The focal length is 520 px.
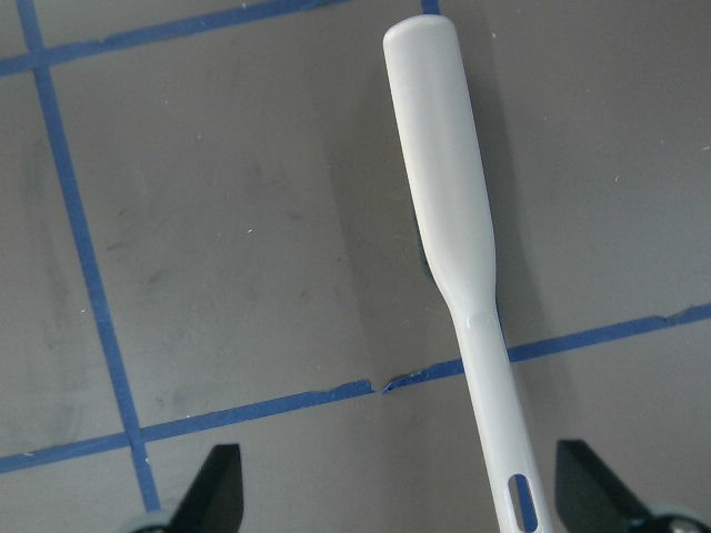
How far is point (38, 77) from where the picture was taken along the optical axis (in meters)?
0.303

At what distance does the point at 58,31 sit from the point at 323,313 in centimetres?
22.8

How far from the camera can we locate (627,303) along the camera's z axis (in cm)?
32.4

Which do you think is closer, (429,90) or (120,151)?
(429,90)

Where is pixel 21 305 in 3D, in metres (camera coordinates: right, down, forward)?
(-0.206, 0.023, 0.316)

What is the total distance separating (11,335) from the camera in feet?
1.042

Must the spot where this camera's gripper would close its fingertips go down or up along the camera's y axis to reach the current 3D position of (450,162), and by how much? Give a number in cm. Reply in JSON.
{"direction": "up", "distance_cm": 11.1}

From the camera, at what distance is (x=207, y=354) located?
12.67 inches

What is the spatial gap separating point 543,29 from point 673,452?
0.923 ft

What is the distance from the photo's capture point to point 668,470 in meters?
0.336

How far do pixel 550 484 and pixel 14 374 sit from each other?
13.69 inches

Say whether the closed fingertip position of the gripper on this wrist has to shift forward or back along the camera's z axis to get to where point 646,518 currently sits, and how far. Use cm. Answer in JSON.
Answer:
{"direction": "back", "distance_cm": 5.1}

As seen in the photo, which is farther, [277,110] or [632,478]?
[632,478]

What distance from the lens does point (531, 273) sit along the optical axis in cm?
32.1

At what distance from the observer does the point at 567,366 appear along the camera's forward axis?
1.075ft

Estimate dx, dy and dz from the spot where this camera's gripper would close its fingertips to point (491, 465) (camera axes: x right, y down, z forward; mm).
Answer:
(60, 49, 117)

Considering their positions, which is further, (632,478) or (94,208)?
(632,478)

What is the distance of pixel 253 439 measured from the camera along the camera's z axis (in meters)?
0.328

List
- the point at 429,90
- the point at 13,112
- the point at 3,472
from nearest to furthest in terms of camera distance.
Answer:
the point at 429,90 < the point at 13,112 < the point at 3,472

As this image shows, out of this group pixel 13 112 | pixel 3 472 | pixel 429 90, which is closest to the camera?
pixel 429 90

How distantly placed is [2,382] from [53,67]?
196 millimetres

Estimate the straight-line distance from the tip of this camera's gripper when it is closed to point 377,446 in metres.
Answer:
0.179

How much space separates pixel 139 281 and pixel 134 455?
112 millimetres

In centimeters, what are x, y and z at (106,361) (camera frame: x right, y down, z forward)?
(-15.6, 5.8, 32.1)

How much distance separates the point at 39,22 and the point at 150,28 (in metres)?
0.065

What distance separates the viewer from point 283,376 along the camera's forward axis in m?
0.324

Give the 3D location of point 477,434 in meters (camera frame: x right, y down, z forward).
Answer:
(0.077, 0.107, 0.331)
